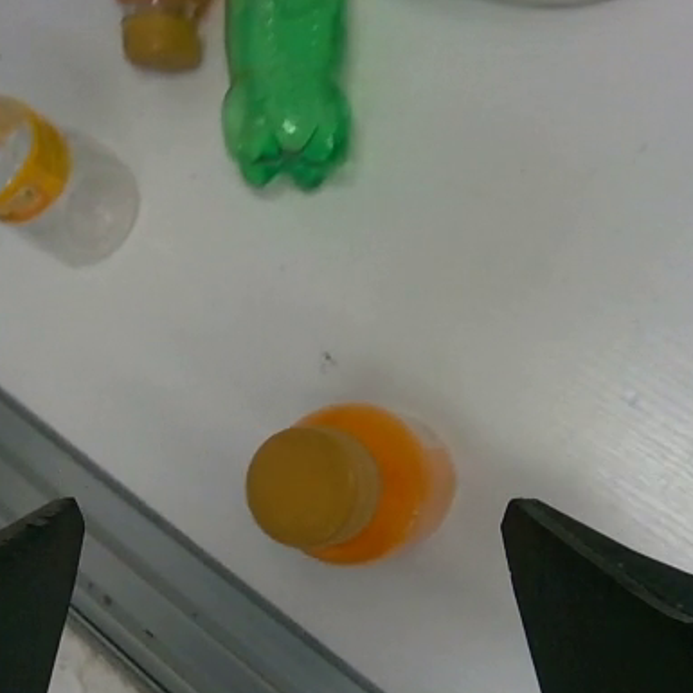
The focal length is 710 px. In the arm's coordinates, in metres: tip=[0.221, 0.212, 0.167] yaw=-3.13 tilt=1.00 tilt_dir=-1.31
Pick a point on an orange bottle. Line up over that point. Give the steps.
Orange bottle: pixel (351, 485)
Spot straight below the gripper: (396, 502)
Offset right in the image ≈ -0.007 m
Offset up in the image ≈ 0.006 m
Image right, in the arm's axes = (cos(yaw), sin(yaw)) = (cos(-3.13), sin(-3.13)) = (-1.000, -0.012)
Image up, in the arm's axes = (-sin(yaw), cos(yaw)) = (0.012, -1.000)
Move = offset right * image right + offset up * image up = -0.007 * (-1.000, -0.012) + 0.006 * (0.012, -1.000) = (0.007, -0.006) m
Goal = tip + move = (0.221, 0.212) + (0.007, -0.006) = (0.228, 0.206) m
Distance to move = sqrt(0.007^2 + (-0.006)^2) = 0.009 m
Lined up already (within 0.02 m)? 0.009 < 0.02, so yes
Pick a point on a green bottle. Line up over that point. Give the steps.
Green bottle: pixel (283, 110)
Spot straight below the gripper: (396, 502)
Offset right in the image ≈ -0.057 m
Offset up in the image ≈ 0.173 m
Image right, in the arm's axes = (cos(yaw), sin(yaw)) = (cos(-3.13), sin(-3.13)) = (-1.000, -0.012)
Image up, in the arm's axes = (-sin(yaw), cos(yaw)) = (0.012, -1.000)
Move = offset right * image right + offset up * image up = -0.057 * (-1.000, -0.012) + 0.173 * (0.012, -1.000) = (0.059, -0.172) m
Goal = tip + move = (0.221, 0.212) + (0.059, -0.172) = (0.280, 0.040) m
Distance to move = sqrt(0.059^2 + (-0.172)^2) = 0.182 m
Lined up already (within 0.02 m)? 0.182 >= 0.02, so no
